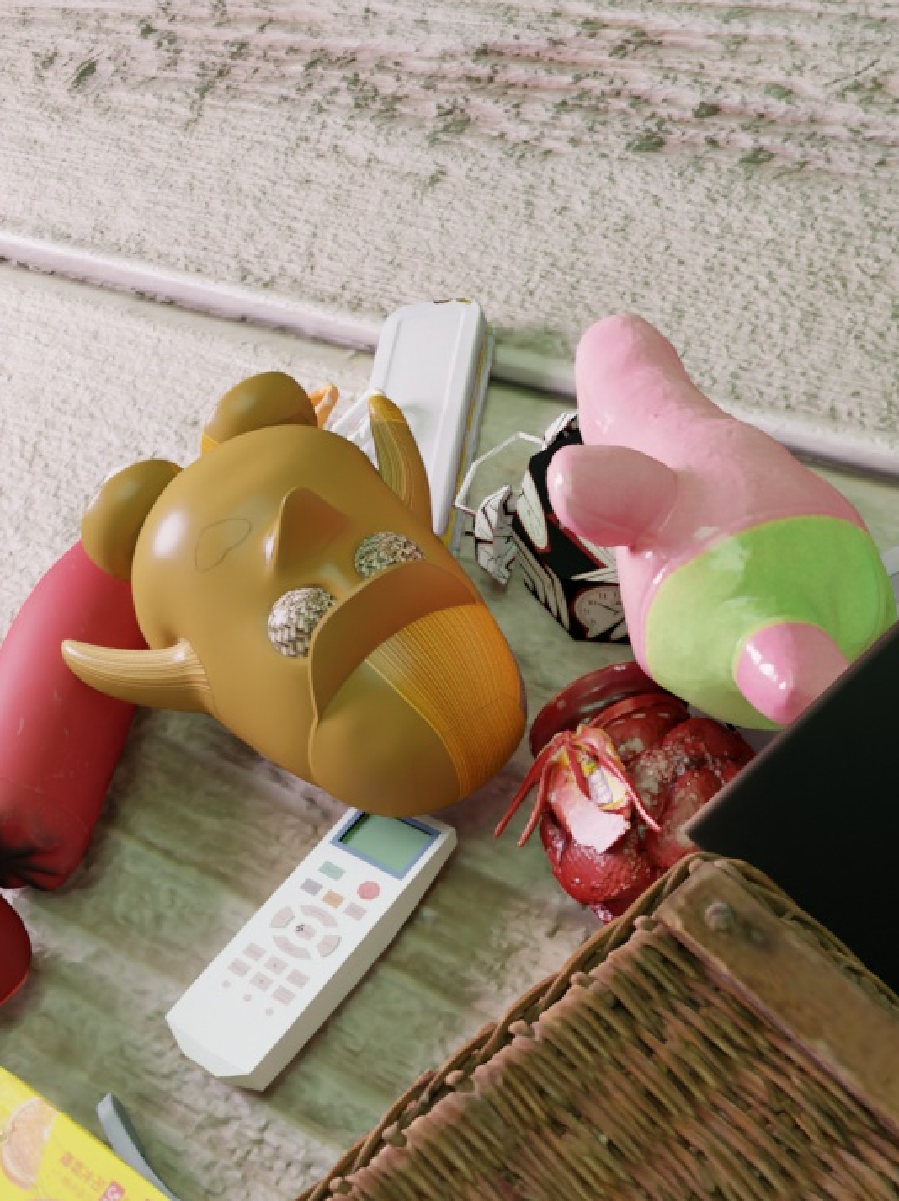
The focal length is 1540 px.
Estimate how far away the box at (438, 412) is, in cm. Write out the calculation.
Edges: (475, 302), (435, 532)
Physical size parallel to the image plane: about 12.6 cm
Size in the image = sqrt((475 - 435)^2 + (532 - 302)^2) = 233 px
Distance from the camera = focal length * physical size / size in the image = 1540 * 12.6 / 233 = 83.3 cm
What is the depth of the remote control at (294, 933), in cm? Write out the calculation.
Edges: (431, 817), (208, 1073)
Physical size parallel to the image plane: about 14.4 cm
Size in the image = sqrt((431 - 208)^2 + (1073 - 817)^2) = 340 px
Distance from the camera = focal length * physical size / size in the image = 1540 * 14.4 / 340 = 65.2 cm
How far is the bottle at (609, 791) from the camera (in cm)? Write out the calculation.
Edges: (685, 703), (562, 889)
Physical size parallel to the image plane: about 8.9 cm
Size in the image = sqrt((685 - 562)^2 + (889 - 703)^2) = 223 px
Distance from the camera = focal length * physical size / size in the image = 1540 * 8.9 / 223 = 61.5 cm
